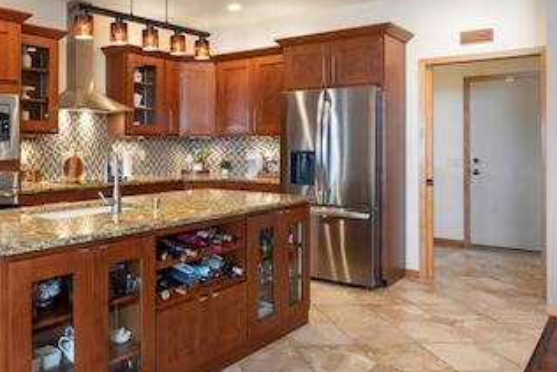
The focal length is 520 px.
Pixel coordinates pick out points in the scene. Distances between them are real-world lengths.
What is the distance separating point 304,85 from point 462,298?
91.6 inches

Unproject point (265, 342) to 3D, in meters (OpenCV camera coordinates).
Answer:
(-0.11, 0.99, 3.51)

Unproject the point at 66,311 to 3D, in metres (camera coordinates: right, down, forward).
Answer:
(-0.87, 0.51, 2.06)

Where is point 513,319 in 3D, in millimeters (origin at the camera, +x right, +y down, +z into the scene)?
(1674, 965, 4455)

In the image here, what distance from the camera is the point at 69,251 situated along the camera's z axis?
200cm

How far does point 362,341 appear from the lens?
376 cm

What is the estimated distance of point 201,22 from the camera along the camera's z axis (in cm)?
619

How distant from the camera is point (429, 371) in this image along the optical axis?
337cm

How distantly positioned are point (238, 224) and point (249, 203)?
0.67ft

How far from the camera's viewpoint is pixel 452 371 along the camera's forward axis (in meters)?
3.40

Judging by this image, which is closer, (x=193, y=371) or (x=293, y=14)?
(x=193, y=371)

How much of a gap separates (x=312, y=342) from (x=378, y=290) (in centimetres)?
156

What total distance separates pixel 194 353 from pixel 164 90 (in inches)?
149

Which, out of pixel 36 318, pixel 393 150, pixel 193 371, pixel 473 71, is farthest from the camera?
pixel 473 71

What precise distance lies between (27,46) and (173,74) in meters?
2.04

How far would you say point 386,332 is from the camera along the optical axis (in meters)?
3.97

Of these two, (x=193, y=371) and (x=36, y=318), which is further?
(x=193, y=371)

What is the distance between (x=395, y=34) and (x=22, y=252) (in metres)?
4.21

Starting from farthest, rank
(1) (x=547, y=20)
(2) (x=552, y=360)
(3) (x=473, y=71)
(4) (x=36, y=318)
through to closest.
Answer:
(3) (x=473, y=71) → (1) (x=547, y=20) → (2) (x=552, y=360) → (4) (x=36, y=318)

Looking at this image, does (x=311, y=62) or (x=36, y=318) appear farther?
(x=311, y=62)

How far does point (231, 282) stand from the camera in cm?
309

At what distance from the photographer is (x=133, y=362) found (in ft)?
8.02

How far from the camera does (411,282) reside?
5.42m
